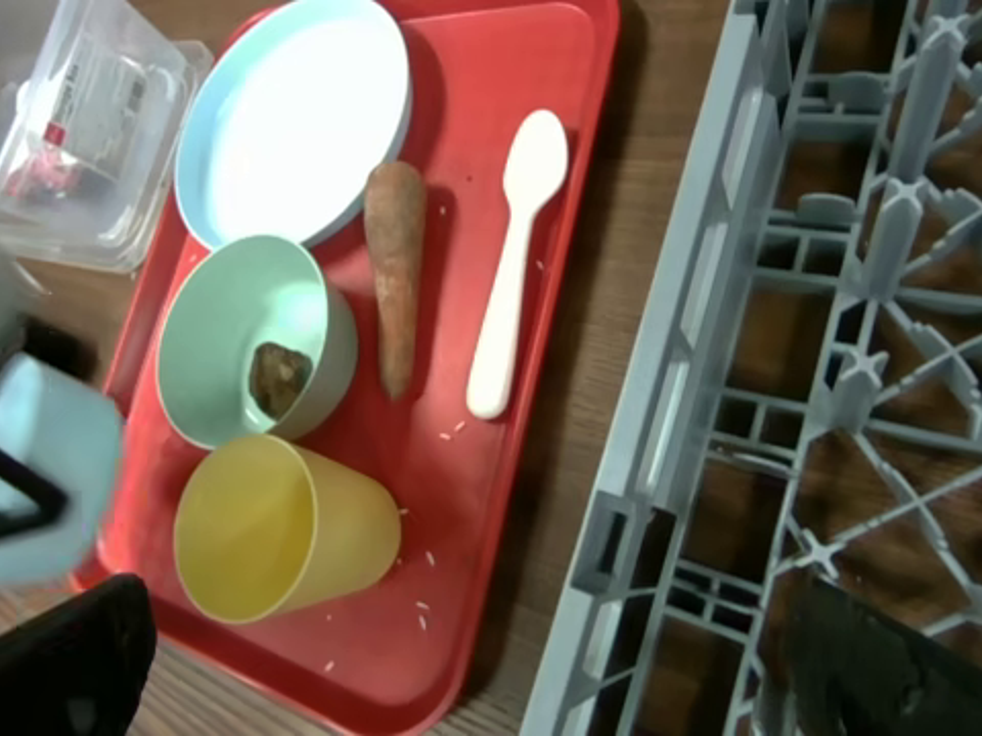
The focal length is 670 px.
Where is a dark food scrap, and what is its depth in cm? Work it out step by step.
Location: (281, 369)
Edges: (260, 408), (289, 349)
Span in pixels = √((289 - 260)² + (408 - 349)²) = 66 px
Real span ≈ 3.6 cm
Distance from the camera = focal length × real span / span in pixels = 670 × 3.6 / 66 = 36.5 cm
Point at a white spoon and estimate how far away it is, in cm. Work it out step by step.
Location: (514, 254)
Edges: (473, 414), (550, 111)
Span in pixels = √((550 - 473)² + (414 - 111)²) = 313 px
Real span ≈ 15.9 cm
Distance from the camera = focal length × real span / span in pixels = 670 × 15.9 / 313 = 34.0 cm
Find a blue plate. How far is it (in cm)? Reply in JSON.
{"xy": [295, 111], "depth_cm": 43.7}
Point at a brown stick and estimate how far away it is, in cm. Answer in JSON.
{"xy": [397, 277], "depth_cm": 34.4}
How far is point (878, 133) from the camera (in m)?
0.27
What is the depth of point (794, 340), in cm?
27.2
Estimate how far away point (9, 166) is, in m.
0.40
